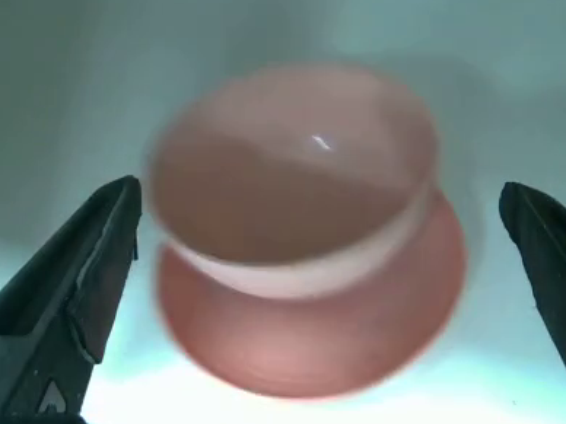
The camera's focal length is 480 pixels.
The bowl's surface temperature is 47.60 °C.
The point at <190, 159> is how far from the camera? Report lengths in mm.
267
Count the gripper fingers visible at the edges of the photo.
Two gripper fingers
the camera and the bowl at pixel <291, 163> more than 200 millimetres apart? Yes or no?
Yes
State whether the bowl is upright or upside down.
Upright
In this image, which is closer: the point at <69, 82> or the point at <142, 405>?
point at <142, 405>
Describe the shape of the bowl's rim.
The bowl's rim is round.
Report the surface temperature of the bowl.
47.60 °C
